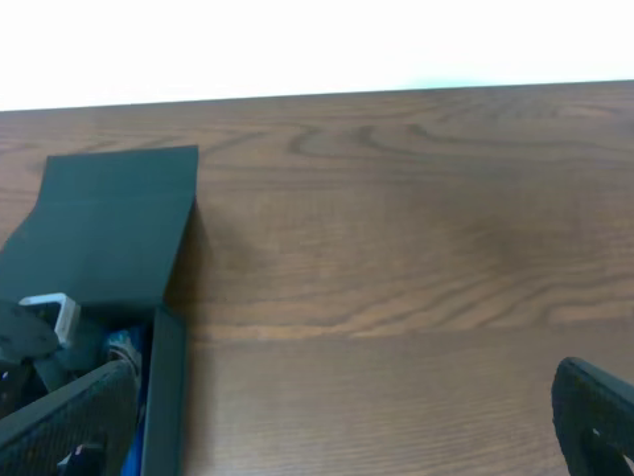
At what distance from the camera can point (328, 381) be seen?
0.45 meters

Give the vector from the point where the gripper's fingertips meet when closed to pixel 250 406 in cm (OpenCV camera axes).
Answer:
(-7.2, 13.8, 34.9)

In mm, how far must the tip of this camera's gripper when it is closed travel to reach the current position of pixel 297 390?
375

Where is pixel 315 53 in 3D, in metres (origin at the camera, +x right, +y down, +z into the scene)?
(-0.002, -0.248, 0.575)

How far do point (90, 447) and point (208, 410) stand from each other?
1.266 ft

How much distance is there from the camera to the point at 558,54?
584 millimetres

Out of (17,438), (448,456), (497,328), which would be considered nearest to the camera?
(17,438)

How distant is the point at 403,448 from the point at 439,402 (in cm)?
5.8

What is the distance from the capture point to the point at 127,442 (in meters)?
0.10

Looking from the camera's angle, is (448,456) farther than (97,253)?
No

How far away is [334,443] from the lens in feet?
1.40

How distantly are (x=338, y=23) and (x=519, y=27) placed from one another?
9.46 inches

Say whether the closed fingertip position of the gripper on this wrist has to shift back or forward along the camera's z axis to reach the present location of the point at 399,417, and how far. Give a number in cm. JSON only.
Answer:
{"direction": "forward", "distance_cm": 33.7}

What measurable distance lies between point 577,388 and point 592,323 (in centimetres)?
46.7

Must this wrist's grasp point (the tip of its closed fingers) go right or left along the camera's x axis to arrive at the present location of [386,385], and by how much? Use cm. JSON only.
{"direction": "right", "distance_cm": 6.8}

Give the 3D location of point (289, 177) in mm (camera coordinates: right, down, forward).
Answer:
(-34, -78, 561)

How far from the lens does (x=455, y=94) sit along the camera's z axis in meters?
0.61

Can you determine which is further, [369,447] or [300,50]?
[300,50]

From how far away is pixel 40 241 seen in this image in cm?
49.9

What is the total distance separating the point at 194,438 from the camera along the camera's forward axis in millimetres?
434

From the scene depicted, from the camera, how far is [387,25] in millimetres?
544

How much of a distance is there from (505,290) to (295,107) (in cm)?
37.1

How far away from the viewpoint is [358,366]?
1.494ft

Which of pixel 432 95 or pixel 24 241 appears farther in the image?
pixel 432 95

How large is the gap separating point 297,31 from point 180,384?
0.44 metres

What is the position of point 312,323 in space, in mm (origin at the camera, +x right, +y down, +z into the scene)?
(-4, 94, 478)

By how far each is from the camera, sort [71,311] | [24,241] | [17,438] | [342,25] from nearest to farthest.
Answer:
[17,438] < [71,311] < [24,241] < [342,25]
